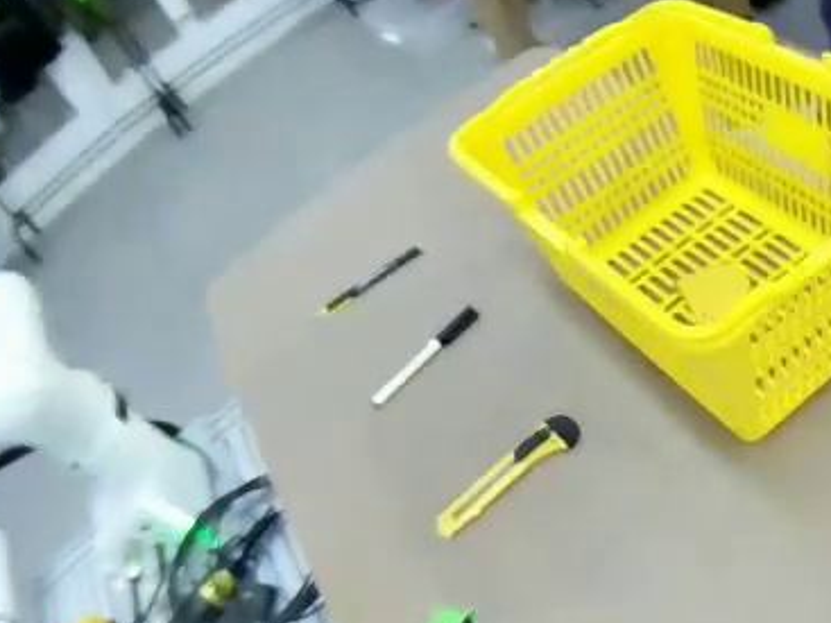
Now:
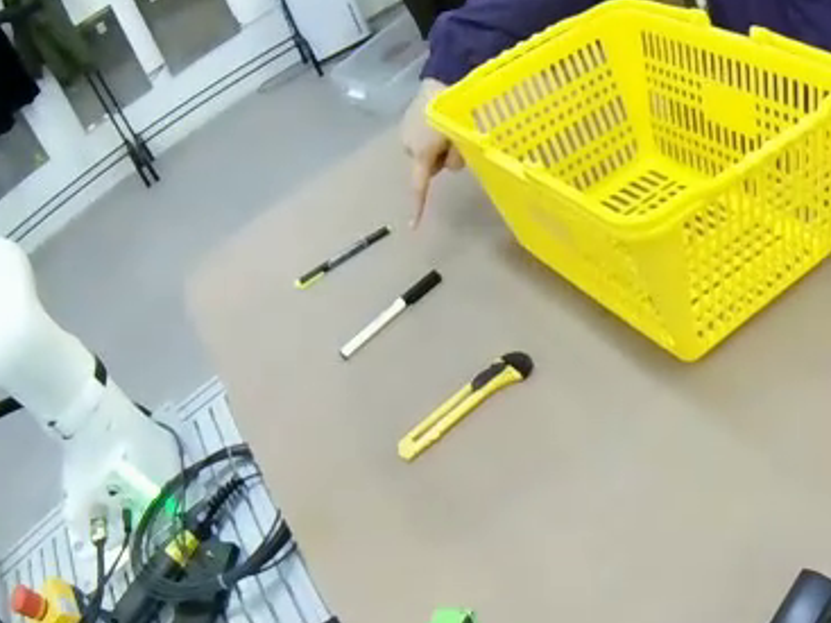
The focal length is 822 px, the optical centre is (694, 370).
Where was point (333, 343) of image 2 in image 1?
[364, 388]
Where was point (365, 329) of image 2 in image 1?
[398, 374]
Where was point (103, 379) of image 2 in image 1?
[123, 416]
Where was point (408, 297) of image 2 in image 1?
[443, 338]
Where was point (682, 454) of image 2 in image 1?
[743, 550]
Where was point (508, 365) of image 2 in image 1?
[553, 432]
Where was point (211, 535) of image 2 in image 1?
[249, 573]
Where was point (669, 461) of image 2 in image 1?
[729, 557]
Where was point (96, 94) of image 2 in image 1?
[121, 46]
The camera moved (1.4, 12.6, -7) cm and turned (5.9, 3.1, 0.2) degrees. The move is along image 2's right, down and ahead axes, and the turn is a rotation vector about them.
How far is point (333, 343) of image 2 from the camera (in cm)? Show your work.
Same point in image 1: (364, 388)
Lens distortion: too large to triangulate
Estimated depth ~ 82.6 cm
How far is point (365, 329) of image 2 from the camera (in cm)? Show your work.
Same point in image 1: (398, 374)
Lens distortion: too large to triangulate
Estimated depth ~ 82.2 cm
